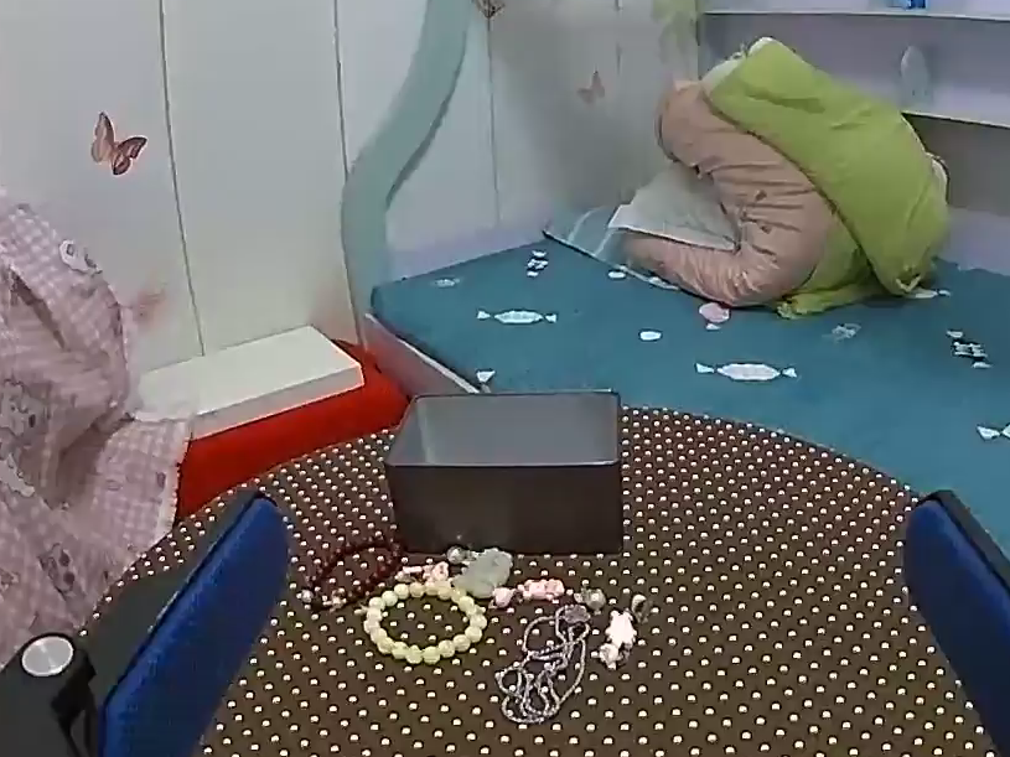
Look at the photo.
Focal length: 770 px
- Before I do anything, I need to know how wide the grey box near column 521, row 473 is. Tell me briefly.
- Around 139 millimetres, I'd say.
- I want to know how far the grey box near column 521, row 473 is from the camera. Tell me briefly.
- Looks like 435 millimetres.
